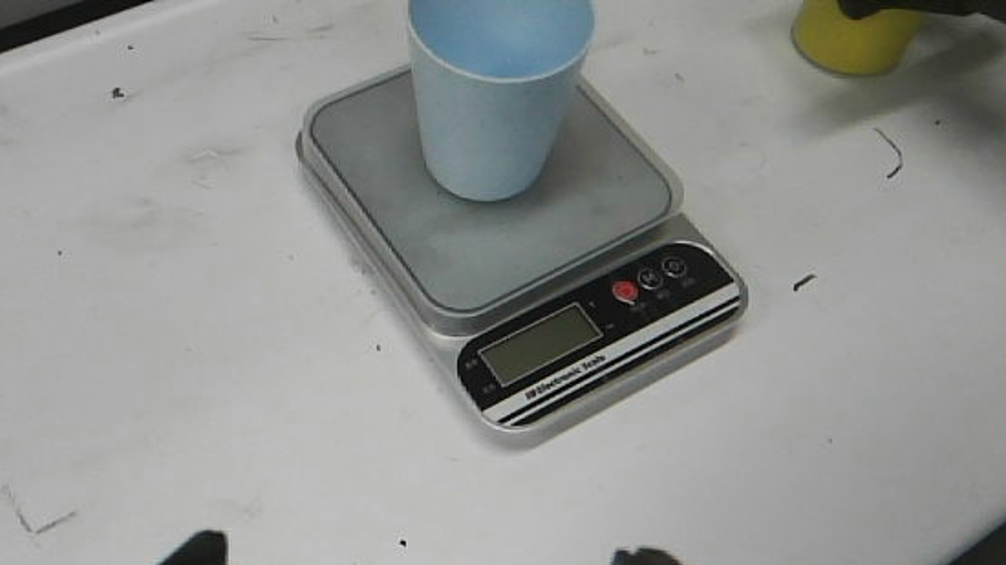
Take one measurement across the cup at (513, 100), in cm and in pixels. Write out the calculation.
Real size ≈ 6.4 cm
Edge pixels: (416, 100), (569, 100)
Size in pixels = 569 - 416 = 153 px
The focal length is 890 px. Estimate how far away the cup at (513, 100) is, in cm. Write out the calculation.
Depth = focal length · real size / size in pixels = 890 · 6.4 / 153 = 37.2 cm
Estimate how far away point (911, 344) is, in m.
0.431
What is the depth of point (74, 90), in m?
0.491
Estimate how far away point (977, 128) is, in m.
0.503
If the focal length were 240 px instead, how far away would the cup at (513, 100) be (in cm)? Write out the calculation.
Depth = focal length · real size / size in pixels = 240 · 6.4 / 153 = 10.0 cm
